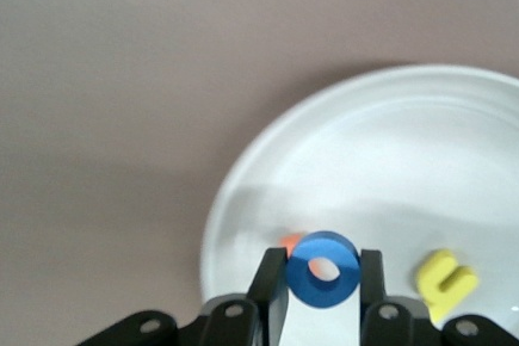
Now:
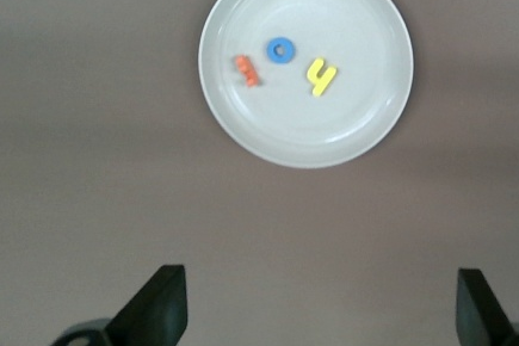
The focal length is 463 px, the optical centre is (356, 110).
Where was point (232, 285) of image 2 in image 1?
out of view
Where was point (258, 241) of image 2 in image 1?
out of view
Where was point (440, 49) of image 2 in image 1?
out of view
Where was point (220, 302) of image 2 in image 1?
out of view
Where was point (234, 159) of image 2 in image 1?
out of view
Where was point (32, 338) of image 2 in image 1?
out of view
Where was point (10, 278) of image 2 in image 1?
out of view
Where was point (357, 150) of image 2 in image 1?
out of view
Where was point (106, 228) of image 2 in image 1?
out of view
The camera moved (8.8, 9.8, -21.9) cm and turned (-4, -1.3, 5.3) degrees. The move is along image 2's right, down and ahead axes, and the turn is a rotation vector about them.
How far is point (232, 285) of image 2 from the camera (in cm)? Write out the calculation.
Match in image 1: out of view, so can't triangulate
Estimated depth ≈ 52.6 cm
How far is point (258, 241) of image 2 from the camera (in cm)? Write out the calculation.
Match in image 1: out of view, so can't triangulate
Estimated depth ≈ 50.9 cm
